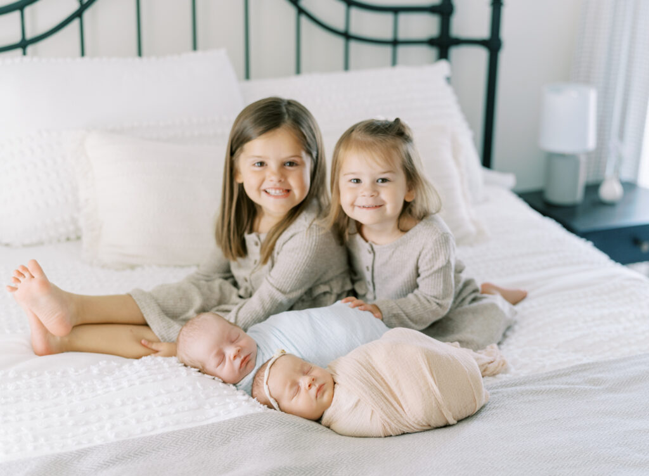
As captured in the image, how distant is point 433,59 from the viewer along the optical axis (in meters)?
2.65

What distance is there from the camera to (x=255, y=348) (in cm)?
130

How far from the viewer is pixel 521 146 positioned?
114 inches

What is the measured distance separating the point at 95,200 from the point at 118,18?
0.71 metres

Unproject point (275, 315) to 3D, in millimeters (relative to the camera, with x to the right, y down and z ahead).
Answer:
(-101, 159, 1396)

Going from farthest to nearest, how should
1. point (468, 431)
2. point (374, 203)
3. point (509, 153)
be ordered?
point (509, 153) > point (374, 203) > point (468, 431)

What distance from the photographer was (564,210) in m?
2.53

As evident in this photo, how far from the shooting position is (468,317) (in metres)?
1.52

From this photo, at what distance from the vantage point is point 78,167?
1836mm

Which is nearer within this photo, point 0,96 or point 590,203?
point 0,96

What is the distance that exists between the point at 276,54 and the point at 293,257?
115cm

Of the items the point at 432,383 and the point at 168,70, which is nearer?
the point at 432,383

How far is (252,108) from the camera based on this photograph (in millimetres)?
1528

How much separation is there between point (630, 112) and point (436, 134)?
1085mm

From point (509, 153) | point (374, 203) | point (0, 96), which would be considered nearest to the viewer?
point (374, 203)

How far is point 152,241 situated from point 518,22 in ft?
5.85

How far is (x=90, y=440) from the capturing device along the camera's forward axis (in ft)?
3.36

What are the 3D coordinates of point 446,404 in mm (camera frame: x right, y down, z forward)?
(196, 266, 1089)

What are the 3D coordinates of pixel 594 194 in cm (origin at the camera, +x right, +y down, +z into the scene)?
(107, -17, 268)

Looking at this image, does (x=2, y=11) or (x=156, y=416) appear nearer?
(x=156, y=416)

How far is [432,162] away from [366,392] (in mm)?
1046

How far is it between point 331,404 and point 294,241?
48 cm

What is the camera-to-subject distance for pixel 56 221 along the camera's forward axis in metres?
1.84
